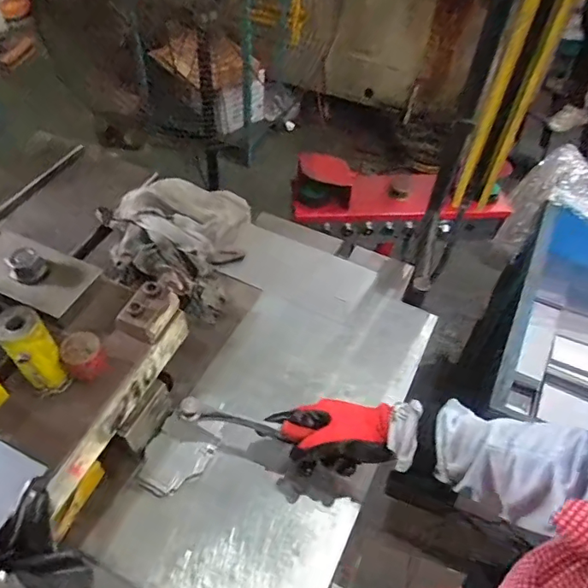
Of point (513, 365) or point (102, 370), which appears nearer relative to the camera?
point (102, 370)

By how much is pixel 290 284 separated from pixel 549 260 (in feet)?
3.62

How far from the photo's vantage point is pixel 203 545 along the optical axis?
55.6 cm

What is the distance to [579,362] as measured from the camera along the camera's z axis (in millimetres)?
1453

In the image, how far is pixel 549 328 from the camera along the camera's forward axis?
1542 millimetres

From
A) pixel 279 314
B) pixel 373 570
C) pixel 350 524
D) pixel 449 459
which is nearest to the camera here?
pixel 449 459

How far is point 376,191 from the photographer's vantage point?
4.224 ft

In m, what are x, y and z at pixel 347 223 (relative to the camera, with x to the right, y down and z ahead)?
(0.143, -0.188, 1.332)

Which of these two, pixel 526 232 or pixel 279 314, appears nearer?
pixel 279 314

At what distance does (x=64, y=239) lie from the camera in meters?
0.88

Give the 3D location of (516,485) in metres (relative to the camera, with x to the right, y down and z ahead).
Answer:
(0.205, 0.175, 0.458)

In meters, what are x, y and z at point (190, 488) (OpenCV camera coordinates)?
(-0.123, 0.230, 0.589)

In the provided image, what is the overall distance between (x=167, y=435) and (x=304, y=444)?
188 millimetres

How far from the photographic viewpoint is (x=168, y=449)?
0.61 metres

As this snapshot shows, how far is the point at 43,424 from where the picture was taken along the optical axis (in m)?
0.49

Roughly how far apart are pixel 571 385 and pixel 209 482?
1217mm

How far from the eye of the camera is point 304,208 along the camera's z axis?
51.04 inches

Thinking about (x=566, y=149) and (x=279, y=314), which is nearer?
(x=279, y=314)

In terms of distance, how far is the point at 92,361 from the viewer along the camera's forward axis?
509mm

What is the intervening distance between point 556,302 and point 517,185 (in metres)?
0.41

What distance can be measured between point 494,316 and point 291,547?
1.25 metres

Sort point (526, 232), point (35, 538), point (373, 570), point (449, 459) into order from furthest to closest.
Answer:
1. point (526, 232)
2. point (373, 570)
3. point (449, 459)
4. point (35, 538)

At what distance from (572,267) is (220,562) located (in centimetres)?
144.2
